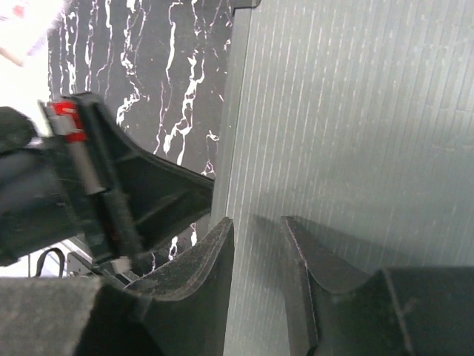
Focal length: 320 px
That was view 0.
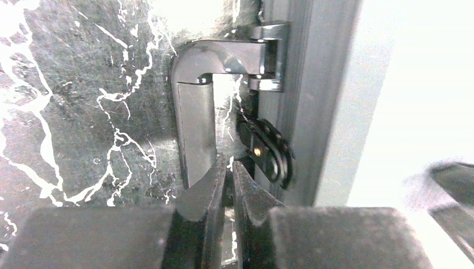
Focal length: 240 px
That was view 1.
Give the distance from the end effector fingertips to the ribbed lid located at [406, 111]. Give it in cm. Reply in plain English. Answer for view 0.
The fingertips are 7.8 cm from the ribbed lid located at [406, 111].

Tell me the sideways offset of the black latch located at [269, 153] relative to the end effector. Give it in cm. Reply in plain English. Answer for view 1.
It's 2.5 cm to the right.

